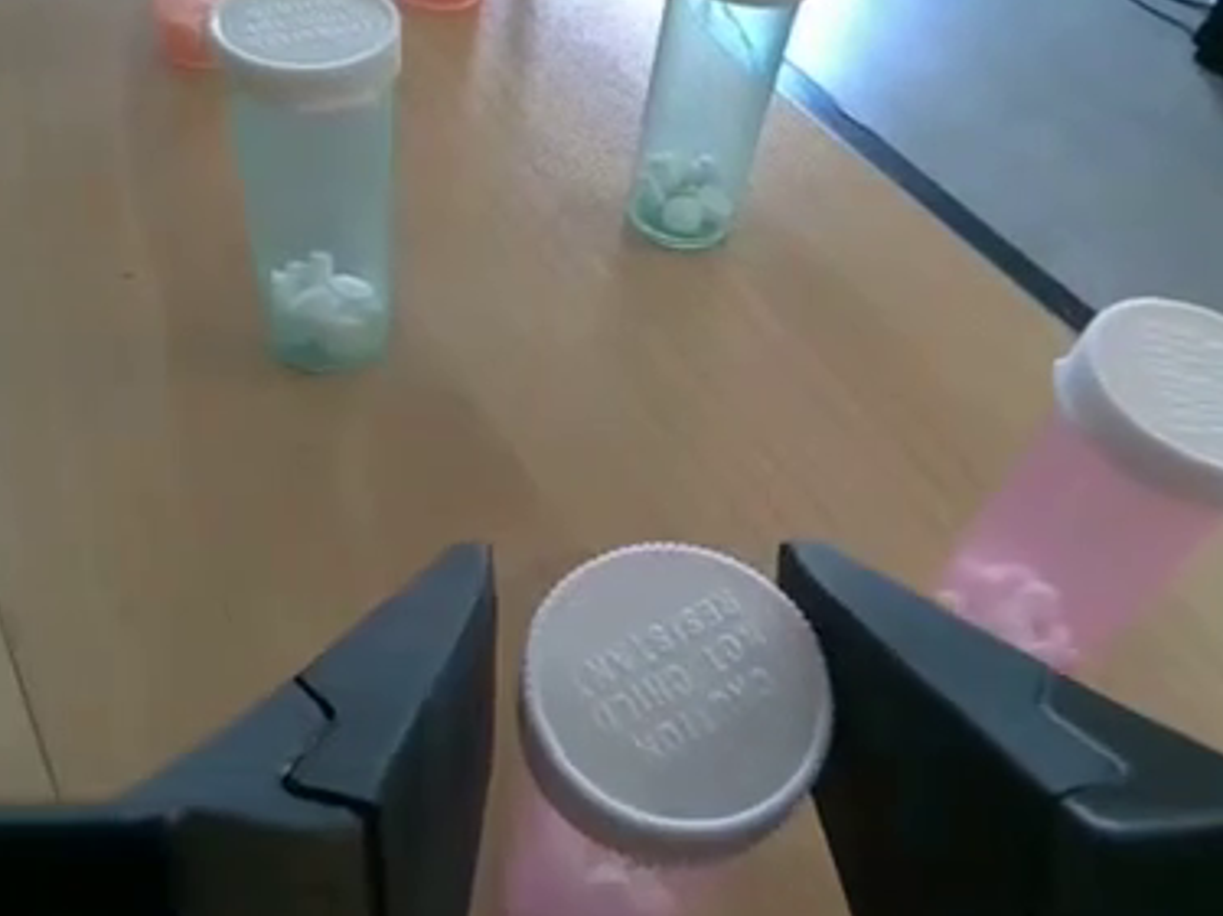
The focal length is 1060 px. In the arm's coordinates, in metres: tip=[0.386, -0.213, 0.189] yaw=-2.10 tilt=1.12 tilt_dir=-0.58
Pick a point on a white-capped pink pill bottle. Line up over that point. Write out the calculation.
White-capped pink pill bottle: at (653, 744)
Where the gripper would land: (594, 782)
Offset right in the image ~ -0.004 m
Offset up in the image ~ -0.023 m (measured in the arm's xy plane; from this camera angle, the point appears above the landing spot)
Image right, in the arm's axes = (cos(yaw), sin(yaw)) = (cos(-2.10), sin(-2.10)) = (-0.505, -0.863)
Image up, in the arm's axes = (-sin(yaw), cos(yaw)) = (0.863, -0.505)
Move = offset right * image right + offset up * image up = -0.004 * (-0.505, -0.863) + (-0.023) * (0.863, -0.505) = (-0.018, 0.015) m
New position = tip + move = (0.386, -0.213) + (-0.018, 0.015) = (0.368, -0.198) m
Length of the move = sqrt((-0.018)**2 + 0.015**2) = 0.023 m
Lined up already (within 0.02 m)? 0.023 >= 0.02, so no
